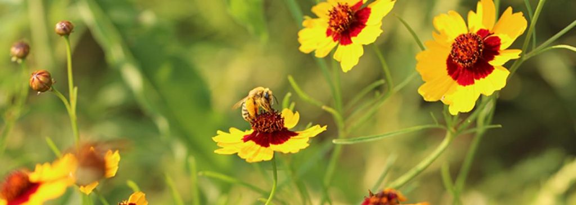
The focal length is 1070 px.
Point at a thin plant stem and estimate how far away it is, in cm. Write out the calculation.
Location: (72, 92)
Opposite edges: (66, 36), (76, 145)
Apparent size = √((76 - 66)² + (145 - 36)²) = 109 px
True size ≈ 2.9 cm
Depth = focal length × true size / apparent size = 1070 × 2.9 / 109 = 28.5 cm
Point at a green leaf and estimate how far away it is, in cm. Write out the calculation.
Location: (385, 135)
Opposite edges: (334, 143), (445, 127)
Apparent size = √((445 - 334)² + (143 - 127)²) = 112 px
True size ≈ 2.9 cm
Depth = focal length × true size / apparent size = 1070 × 2.9 / 112 = 27.7 cm
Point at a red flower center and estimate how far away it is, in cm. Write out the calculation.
Location: (472, 56)
Opposite edges: (453, 79), (492, 33)
Apparent size = √((492 - 453)² + (79 - 33)²) = 60 px
True size ≈ 1.6 cm
Depth = focal length × true size / apparent size = 1070 × 1.6 / 60 = 28.5 cm
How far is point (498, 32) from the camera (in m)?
0.28
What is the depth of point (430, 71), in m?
0.28
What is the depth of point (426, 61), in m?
0.28
